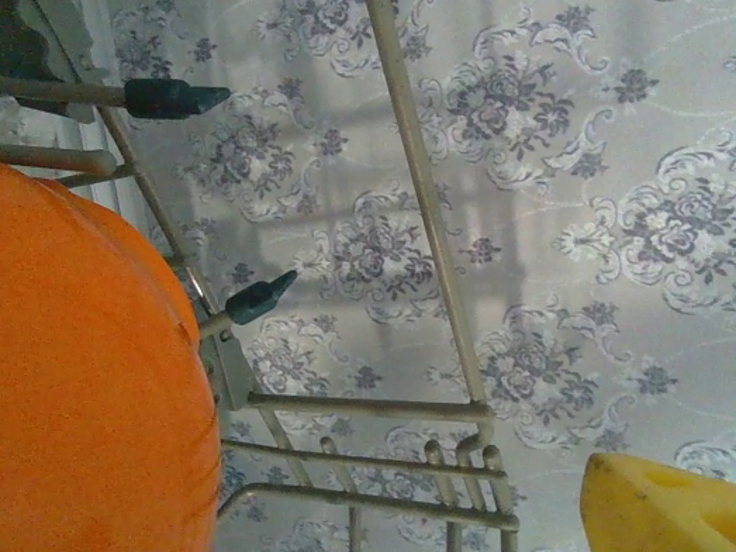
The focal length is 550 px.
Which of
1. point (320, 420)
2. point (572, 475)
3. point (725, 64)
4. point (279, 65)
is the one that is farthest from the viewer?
point (320, 420)

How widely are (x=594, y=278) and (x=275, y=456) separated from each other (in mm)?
177

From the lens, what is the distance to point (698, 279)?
20.7 cm

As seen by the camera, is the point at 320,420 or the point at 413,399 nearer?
the point at 413,399

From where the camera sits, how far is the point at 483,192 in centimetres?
23.5

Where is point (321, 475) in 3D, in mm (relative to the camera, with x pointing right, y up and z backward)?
(-25, -107, -294)

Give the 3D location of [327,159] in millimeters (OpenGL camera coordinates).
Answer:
(-19, 55, -262)

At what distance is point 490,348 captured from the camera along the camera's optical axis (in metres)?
0.25

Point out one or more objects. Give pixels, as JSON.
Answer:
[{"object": "orange bowl", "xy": [47, 387]}]

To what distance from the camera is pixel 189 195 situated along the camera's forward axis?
0.976 feet

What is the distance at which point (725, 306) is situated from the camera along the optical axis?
205 mm

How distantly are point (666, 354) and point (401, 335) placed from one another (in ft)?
0.37

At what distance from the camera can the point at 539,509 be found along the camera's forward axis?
24.9cm

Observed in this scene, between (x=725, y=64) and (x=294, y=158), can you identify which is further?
(x=294, y=158)

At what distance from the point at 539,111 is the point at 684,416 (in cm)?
13.5

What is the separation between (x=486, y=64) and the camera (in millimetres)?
225

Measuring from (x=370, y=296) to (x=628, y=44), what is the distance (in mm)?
149

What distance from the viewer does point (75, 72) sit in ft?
0.43
